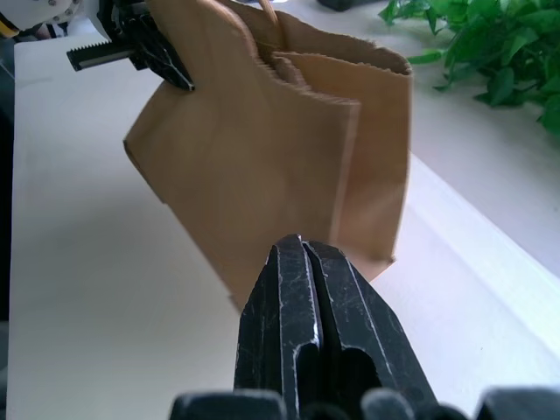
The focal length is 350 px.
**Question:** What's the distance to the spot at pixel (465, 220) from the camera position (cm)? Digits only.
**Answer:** 29.4

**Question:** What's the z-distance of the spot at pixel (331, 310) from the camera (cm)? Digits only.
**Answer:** 6.3

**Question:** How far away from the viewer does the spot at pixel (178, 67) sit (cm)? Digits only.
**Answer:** 21.5

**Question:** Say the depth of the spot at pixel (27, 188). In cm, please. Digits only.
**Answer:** 32.0

